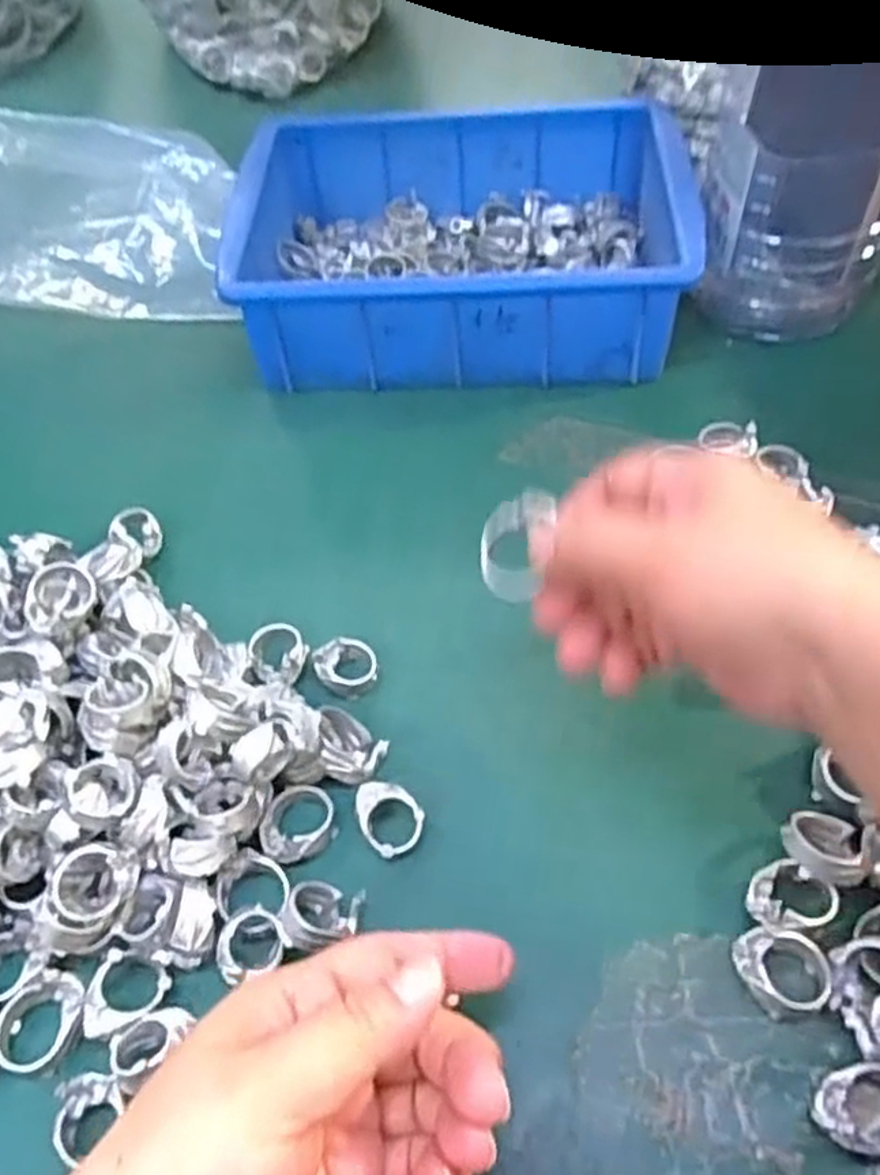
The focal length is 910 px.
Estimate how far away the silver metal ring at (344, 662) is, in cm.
38.6
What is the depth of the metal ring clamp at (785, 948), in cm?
30.1
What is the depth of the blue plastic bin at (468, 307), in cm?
51.7
